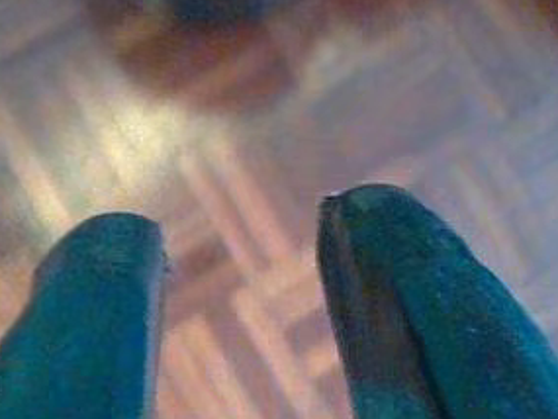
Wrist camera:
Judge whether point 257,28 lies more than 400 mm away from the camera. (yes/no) yes
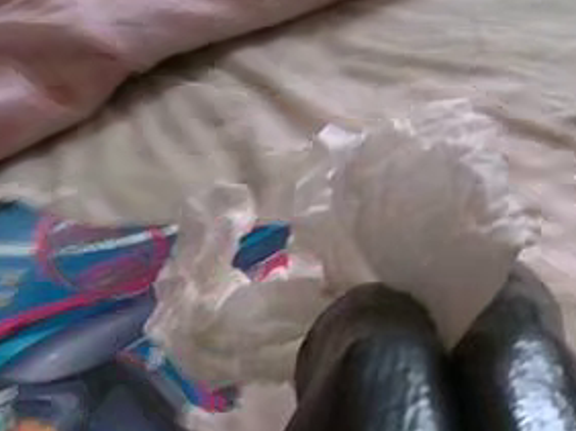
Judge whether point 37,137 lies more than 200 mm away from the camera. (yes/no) yes
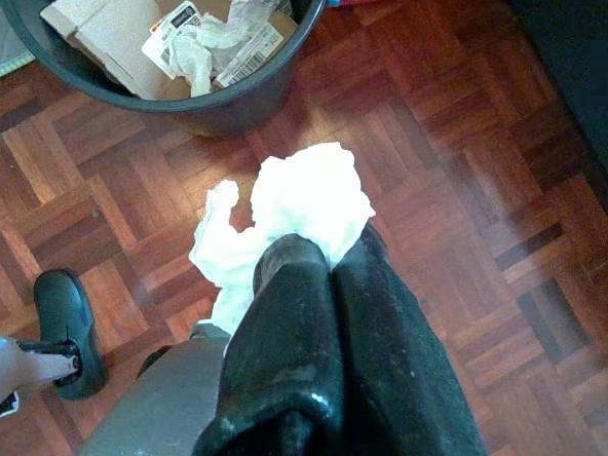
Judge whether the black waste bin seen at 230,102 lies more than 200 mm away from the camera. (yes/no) yes
